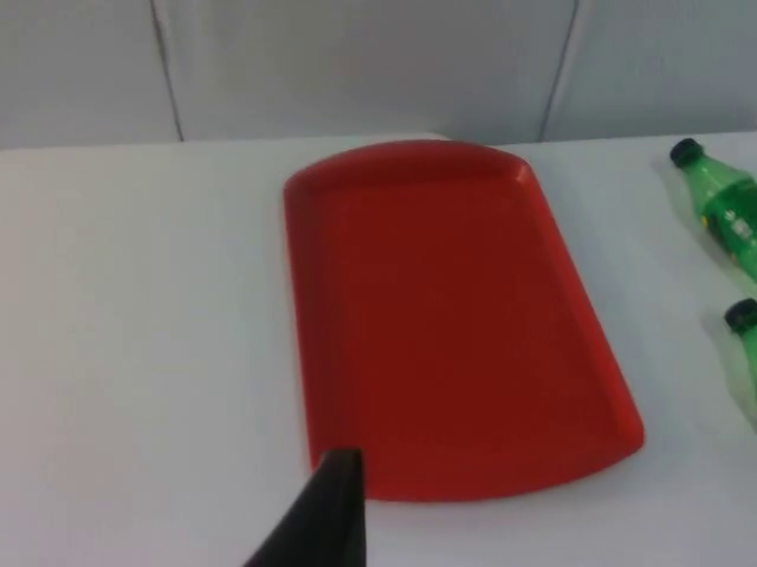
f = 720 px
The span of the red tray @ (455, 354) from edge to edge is twenty-five centimetres.
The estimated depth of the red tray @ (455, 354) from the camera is sixty centimetres.
